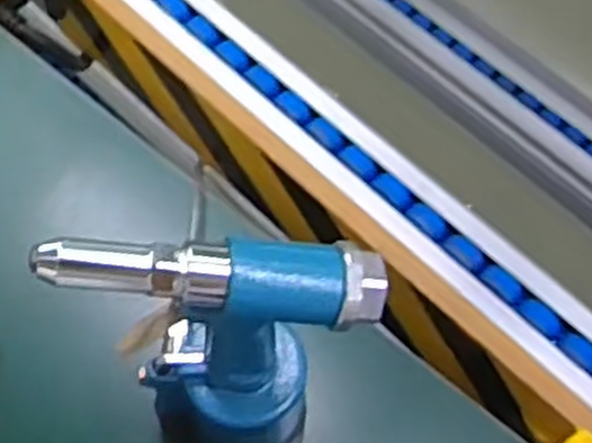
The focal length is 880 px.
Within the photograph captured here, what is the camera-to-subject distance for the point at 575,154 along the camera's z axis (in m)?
1.22

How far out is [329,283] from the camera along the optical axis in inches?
16.37

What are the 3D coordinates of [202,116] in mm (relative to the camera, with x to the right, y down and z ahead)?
(-83, -92, 769)

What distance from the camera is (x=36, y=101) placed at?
2.622 ft

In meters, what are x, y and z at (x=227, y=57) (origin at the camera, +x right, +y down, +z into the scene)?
(-0.063, -0.149, 0.802)

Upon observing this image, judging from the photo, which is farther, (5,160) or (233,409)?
(5,160)

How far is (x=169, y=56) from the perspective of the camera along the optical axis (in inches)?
30.49

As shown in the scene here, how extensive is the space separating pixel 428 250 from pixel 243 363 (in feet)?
0.77

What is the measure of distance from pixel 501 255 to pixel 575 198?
1.951 ft

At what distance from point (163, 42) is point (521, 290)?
0.38 m

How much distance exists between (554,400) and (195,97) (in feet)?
1.26

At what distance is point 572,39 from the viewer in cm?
181.1

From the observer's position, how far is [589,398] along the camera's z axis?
0.64 meters

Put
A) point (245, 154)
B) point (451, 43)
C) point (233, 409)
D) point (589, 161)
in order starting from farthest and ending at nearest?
point (451, 43) → point (589, 161) → point (245, 154) → point (233, 409)

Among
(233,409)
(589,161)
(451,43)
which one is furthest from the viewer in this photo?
(451,43)

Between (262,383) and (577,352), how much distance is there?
266 mm

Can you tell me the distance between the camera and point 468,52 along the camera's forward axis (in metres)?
1.36

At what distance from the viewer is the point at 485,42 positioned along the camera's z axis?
1341 mm

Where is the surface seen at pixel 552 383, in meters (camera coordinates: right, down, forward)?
(0.179, 0.115, 0.623)

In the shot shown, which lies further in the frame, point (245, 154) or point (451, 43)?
point (451, 43)

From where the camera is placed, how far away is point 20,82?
0.80 metres

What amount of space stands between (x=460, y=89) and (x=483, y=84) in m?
0.04

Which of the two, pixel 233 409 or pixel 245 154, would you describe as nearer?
pixel 233 409
